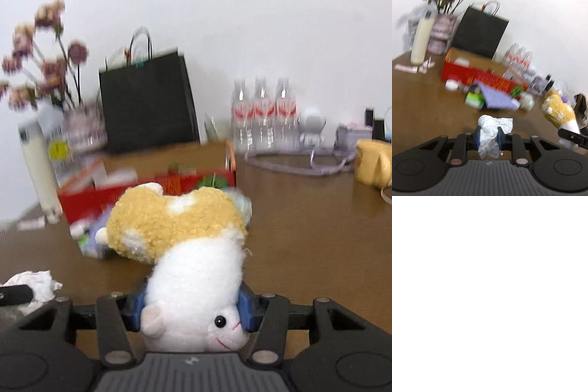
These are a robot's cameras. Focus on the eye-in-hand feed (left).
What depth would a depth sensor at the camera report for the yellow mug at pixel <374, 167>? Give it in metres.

0.412 metres

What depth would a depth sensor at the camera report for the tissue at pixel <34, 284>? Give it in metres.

0.193 metres

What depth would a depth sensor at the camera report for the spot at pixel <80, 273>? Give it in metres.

0.309 metres

